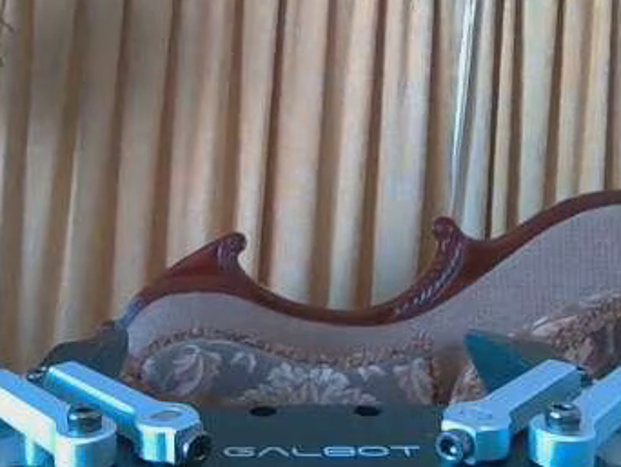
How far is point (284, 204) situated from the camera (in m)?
2.410

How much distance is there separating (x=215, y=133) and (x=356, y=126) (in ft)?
1.567

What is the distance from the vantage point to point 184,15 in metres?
2.366

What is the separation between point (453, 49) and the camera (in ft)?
7.894

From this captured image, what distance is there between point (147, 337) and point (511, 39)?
1.566 metres

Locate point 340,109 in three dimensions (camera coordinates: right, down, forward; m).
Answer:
(0.100, -0.419, 2.407)

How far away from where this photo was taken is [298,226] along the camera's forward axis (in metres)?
2.409

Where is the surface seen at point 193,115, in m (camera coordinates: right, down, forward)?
(-0.398, -0.402, 2.391)

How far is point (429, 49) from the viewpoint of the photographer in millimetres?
2393

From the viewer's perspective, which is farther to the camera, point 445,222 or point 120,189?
point 120,189

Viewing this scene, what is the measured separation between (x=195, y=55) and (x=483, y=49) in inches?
38.42

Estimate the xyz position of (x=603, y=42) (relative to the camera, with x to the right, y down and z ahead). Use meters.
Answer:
(1.000, -0.654, 2.462)

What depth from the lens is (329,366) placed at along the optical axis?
5.584 feet

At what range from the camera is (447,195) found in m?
2.438

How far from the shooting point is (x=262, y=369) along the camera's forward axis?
5.390ft

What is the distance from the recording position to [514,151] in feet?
8.124

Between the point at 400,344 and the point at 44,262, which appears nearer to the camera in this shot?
the point at 400,344

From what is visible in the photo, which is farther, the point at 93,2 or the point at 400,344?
the point at 93,2

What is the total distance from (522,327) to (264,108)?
1.110 m

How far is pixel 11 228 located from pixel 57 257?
7.12 inches

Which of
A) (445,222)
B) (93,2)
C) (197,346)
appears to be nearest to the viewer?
(197,346)

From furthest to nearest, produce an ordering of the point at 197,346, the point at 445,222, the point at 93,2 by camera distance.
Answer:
the point at 93,2, the point at 445,222, the point at 197,346

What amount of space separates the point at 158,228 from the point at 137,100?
44.0cm
